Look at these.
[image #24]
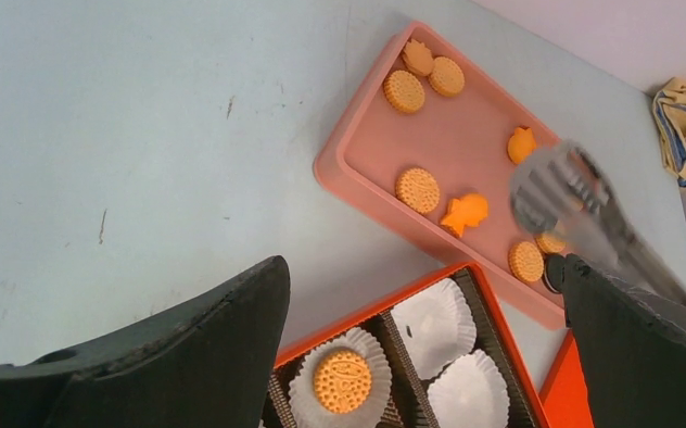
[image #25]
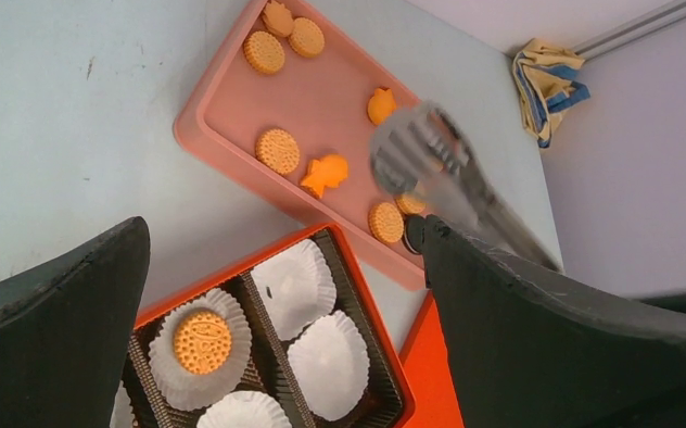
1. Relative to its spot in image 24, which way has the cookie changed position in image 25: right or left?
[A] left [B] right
A
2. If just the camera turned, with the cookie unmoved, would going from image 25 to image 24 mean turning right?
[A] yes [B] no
B
